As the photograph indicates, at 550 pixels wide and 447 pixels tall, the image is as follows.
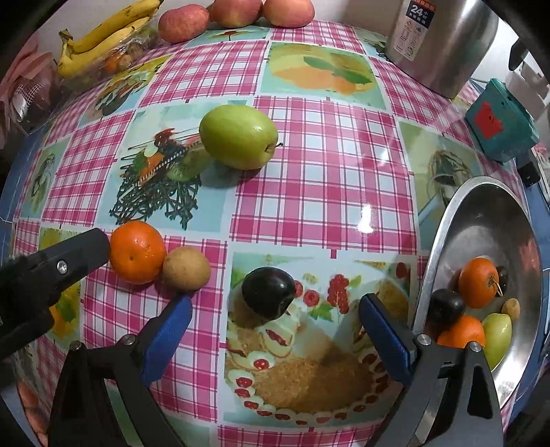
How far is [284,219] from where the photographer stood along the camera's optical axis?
0.122 m

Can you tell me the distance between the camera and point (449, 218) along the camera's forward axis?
8.8 cm

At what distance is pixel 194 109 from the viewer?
0.144 m

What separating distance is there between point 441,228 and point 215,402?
0.165m

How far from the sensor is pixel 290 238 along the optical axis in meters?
0.119

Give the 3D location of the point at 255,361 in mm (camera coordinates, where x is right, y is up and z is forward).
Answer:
(-11, -71, 104)

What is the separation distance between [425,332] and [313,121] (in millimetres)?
168

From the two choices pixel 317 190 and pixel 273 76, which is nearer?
pixel 317 190

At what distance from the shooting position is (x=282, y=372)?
0.102 m

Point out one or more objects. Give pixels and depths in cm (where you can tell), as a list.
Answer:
- steel bowl [481, 206]
- teal box [500, 125]
- small brown fruit [186, 268]: 9.6 cm
- orange [137, 252]: 9.2 cm
- green apple [238, 137]: 10.0 cm
- steel kettle [443, 37]

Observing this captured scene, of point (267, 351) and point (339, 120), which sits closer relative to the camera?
point (267, 351)

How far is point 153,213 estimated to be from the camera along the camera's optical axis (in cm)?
12.5

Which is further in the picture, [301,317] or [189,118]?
[189,118]

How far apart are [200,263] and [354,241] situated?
8.7 centimetres

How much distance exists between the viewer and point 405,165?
130mm

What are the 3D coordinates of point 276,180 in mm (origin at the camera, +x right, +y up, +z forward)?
(2, 35, 128)

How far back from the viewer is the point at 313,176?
0.128 meters

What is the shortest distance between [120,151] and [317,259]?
18.3 cm
